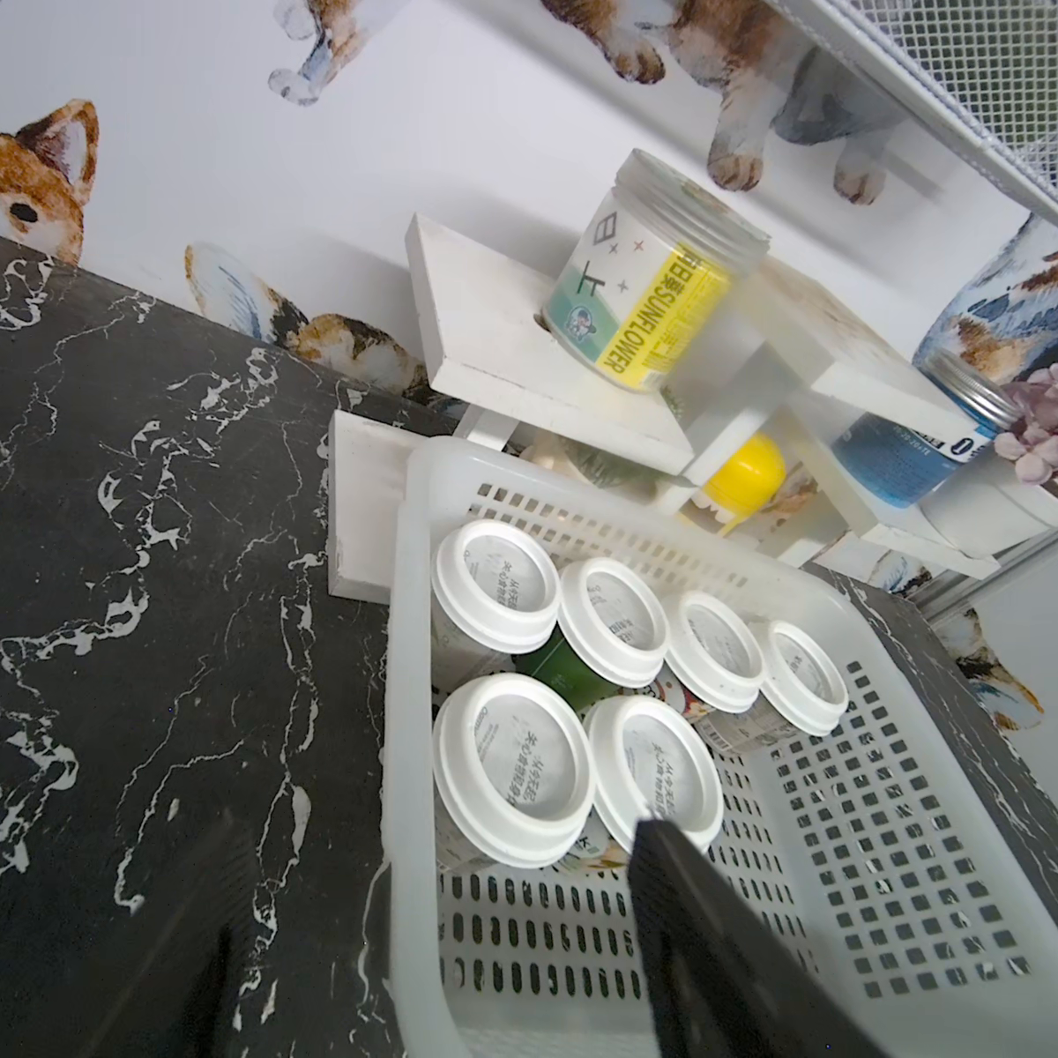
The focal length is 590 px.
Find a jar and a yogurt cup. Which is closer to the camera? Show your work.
Jar: pixel (662, 251), depth ≈ 28.1 cm
Yogurt cup: pixel (509, 743), depth ≈ 24.4 cm
Comparison: 24.4 < 28.1
Closer to the camera: yogurt cup
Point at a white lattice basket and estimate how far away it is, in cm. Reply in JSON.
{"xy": [862, 853], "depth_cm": 35.2}
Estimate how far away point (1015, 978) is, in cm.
28.6
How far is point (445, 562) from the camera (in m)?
0.297
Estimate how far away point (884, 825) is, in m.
0.350
